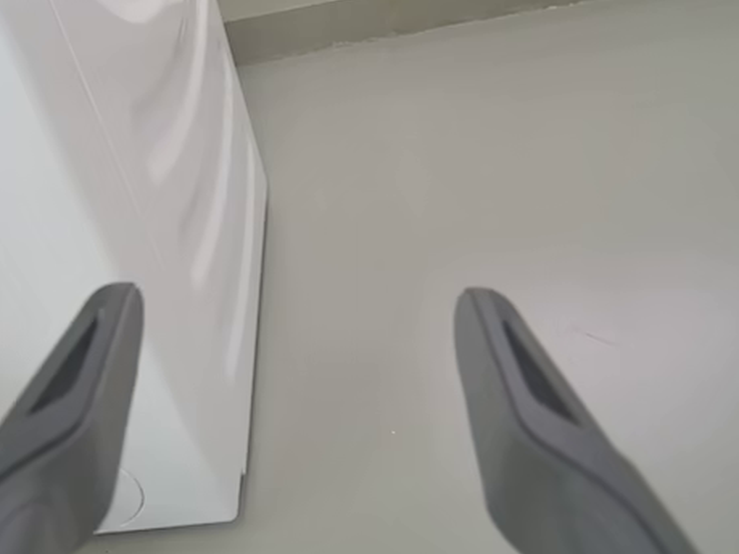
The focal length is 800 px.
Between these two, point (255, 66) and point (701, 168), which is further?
point (255, 66)

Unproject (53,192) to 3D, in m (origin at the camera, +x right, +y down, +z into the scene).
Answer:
(-0.149, -0.039, 0.365)

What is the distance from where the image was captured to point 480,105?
0.938m

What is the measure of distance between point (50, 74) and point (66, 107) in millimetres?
19

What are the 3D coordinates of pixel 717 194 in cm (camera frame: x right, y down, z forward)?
(31.4, -7.7, 76.0)

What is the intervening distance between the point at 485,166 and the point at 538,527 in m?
0.781

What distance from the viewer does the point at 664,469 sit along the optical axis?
57.0cm

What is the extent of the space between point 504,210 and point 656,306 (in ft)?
0.579

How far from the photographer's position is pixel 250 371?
661 mm

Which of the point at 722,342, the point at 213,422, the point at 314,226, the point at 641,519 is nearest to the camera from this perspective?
the point at 641,519

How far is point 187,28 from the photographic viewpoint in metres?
0.592

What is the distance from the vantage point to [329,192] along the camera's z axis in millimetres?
861

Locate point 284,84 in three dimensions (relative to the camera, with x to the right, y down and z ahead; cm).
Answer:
(-11.3, -25.9, 106.0)

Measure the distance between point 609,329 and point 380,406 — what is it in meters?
0.191

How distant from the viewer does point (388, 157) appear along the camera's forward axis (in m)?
0.888

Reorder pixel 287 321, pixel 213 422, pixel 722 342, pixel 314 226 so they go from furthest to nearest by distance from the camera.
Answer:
pixel 314 226
pixel 287 321
pixel 722 342
pixel 213 422

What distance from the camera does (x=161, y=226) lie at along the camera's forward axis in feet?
1.564

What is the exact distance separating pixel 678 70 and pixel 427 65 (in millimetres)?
292

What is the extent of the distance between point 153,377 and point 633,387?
0.358m

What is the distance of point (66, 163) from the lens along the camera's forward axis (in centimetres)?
35.7

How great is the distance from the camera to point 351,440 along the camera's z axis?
0.624m

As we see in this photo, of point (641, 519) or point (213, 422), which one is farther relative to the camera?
point (213, 422)
